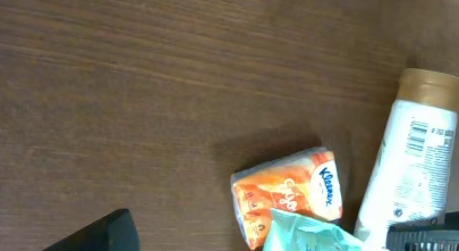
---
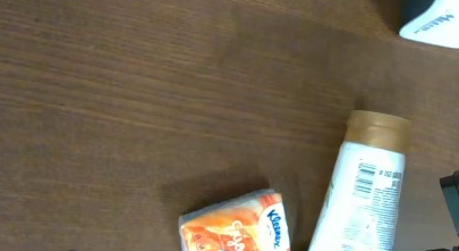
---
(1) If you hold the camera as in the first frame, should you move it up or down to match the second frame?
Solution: up
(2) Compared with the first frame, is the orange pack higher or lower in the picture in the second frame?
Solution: lower
